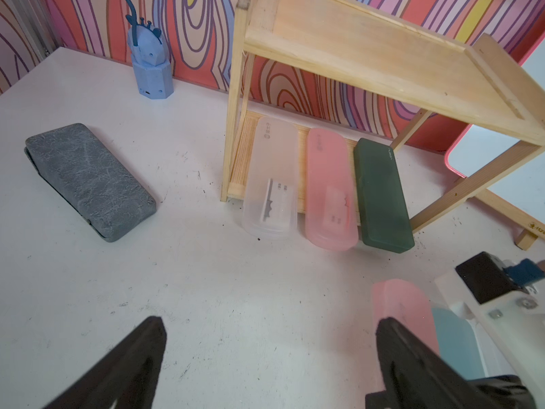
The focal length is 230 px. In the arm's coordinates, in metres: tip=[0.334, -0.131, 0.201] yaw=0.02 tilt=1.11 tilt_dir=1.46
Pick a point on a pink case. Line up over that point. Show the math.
Pink case: pixel (332, 230)
Spot straight below the gripper: (228, 359)
Gap right in the image ≈ 0.122 m
Gap up in the image ≈ 0.140 m
Image right, in the arm's axes = (cos(yaw), sin(yaw)) = (cos(0.02), sin(0.02)) = (1.000, 0.020)
Image up, in the arm's axes = (-sin(yaw), cos(yaw)) = (-0.020, 1.000)
Move = gap right * image right + gap up * image up = 0.122 * (1.000, 0.020) + 0.140 * (-0.020, 1.000) = (0.119, 0.142) m
New position = tip + move = (0.334, -0.131) + (0.119, 0.142) = (0.453, 0.011) m
Distance to move = sqrt(0.119^2 + 0.142^2) = 0.185 m
Lined up already (within 0.02 m)? 0.185 >= 0.02, so no
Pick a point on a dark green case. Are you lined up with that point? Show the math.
Dark green case: pixel (386, 230)
Spot straight below the gripper: (228, 359)
Gap right in the image ≈ 0.205 m
Gap up in the image ≈ 0.146 m
Image right, in the arm's axes = (cos(yaw), sin(yaw)) = (cos(0.02), sin(0.02)) = (1.000, 0.020)
Image up, in the arm's axes = (-sin(yaw), cos(yaw)) = (-0.020, 1.000)
Move = gap right * image right + gap up * image up = 0.205 * (1.000, 0.020) + 0.146 * (-0.020, 1.000) = (0.202, 0.150) m
New position = tip + move = (0.334, -0.131) + (0.202, 0.150) = (0.536, 0.019) m
Distance to move = sqrt(0.202^2 + 0.150^2) = 0.252 m
Lined up (within 0.02 m)? 0.252 >= 0.02, so no
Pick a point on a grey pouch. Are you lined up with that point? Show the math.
Grey pouch: pixel (75, 164)
Spot straight below the gripper: (228, 359)
Gap right in the image ≈ -0.211 m
Gap up in the image ≈ 0.184 m
Image right, in the arm's axes = (cos(yaw), sin(yaw)) = (cos(0.02), sin(0.02)) = (1.000, 0.020)
Image up, in the arm's axes = (-sin(yaw), cos(yaw)) = (-0.020, 1.000)
Move = gap right * image right + gap up * image up = -0.211 * (1.000, 0.020) + 0.184 * (-0.020, 1.000) = (-0.215, 0.180) m
New position = tip + move = (0.334, -0.131) + (-0.215, 0.180) = (0.119, 0.049) m
Distance to move = sqrt((-0.215)^2 + 0.180^2) = 0.280 m
Lined up (within 0.02 m)? 0.280 >= 0.02, so no
